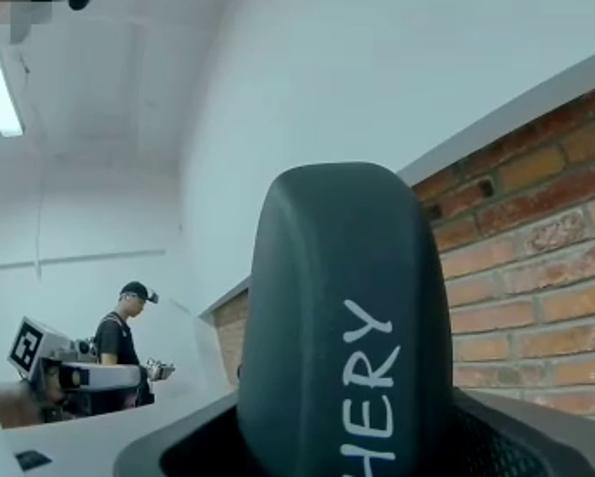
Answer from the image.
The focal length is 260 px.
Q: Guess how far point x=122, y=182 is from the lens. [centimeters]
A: 267.5 centimeters from the camera.
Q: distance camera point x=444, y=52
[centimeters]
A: Roughly 31.8 centimeters from the viewpoint.
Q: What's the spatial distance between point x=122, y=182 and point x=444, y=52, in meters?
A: That's roughly 3.187 meters.
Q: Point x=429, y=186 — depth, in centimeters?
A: I'd estimate 50.5 centimeters.
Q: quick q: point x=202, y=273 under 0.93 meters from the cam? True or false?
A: false
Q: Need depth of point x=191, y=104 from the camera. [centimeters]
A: It's about 225.4 centimeters away.
